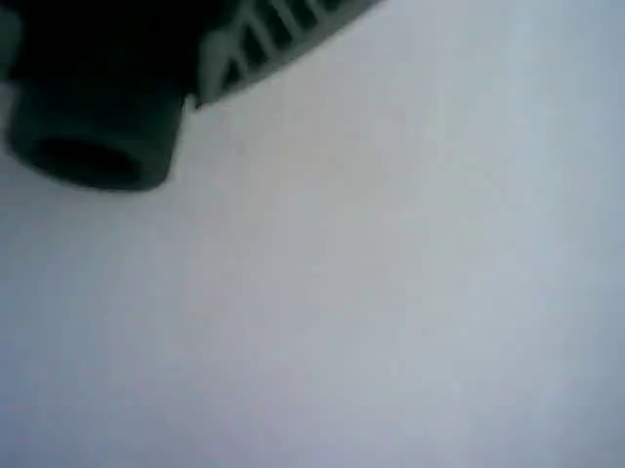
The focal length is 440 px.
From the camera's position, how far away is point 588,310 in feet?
0.378

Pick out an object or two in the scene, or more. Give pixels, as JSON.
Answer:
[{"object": "black sleeve", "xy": [99, 136]}]

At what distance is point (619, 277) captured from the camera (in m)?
0.111
